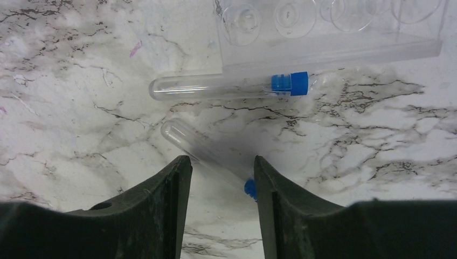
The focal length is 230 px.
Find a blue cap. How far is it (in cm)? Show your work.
Pixel: (291, 83)
Edge pixels: (271, 87), (307, 83)
Size in the image = √((307 − 271)² + (87 − 83)²) = 36 px
Real size ≈ 1.7 cm
Depth = focal length × real size ÷ size in the image = 230 × 1.7 ÷ 36 = 10.9 cm
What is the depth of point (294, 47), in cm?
11.6
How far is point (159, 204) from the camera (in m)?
0.085
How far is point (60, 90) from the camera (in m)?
0.145
